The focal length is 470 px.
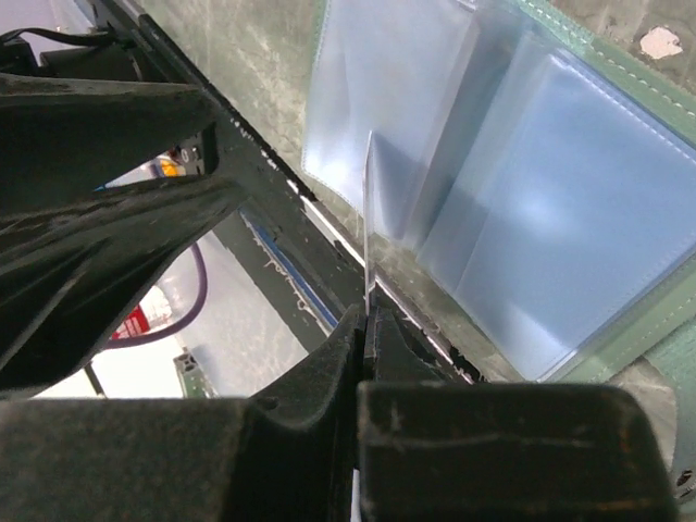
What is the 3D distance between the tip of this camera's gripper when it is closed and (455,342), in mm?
63

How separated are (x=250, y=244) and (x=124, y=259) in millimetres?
207

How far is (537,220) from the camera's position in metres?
0.129

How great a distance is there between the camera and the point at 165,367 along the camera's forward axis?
766 mm

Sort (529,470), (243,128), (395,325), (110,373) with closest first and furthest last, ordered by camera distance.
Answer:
(529,470) < (395,325) < (243,128) < (110,373)

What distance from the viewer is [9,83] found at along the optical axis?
115 millimetres

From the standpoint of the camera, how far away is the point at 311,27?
196mm

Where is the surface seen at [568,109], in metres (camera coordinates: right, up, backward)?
(0.053, 0.037, -0.110)

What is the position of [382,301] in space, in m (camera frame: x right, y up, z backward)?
(0.017, -0.020, -0.230)

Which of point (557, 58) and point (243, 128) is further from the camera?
point (243, 128)

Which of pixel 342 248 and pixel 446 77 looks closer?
pixel 446 77

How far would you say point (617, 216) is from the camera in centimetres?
11.0

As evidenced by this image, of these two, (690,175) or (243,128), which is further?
(243,128)

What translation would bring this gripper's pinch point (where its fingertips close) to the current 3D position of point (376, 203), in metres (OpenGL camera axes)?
(0.004, 0.040, -0.035)

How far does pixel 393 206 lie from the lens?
0.176 meters

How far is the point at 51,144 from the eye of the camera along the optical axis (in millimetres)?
124

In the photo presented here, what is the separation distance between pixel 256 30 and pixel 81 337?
0.543 feet

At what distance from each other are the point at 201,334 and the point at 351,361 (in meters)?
0.546

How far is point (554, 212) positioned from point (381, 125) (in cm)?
6.8

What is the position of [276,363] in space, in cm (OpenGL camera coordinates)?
(-5.9, -8.6, -40.2)

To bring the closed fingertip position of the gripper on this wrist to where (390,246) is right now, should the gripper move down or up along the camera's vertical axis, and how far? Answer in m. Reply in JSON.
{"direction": "up", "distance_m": 0.024}

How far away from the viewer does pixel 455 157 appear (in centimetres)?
14.5

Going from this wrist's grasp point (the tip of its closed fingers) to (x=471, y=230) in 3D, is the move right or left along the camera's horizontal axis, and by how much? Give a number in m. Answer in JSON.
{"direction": "right", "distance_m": 0.033}

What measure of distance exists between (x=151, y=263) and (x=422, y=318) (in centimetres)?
11.7

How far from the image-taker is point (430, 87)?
13.9cm

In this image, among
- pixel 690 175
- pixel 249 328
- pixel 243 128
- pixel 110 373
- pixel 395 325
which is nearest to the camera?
pixel 690 175

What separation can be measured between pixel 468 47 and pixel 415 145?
1.45 inches
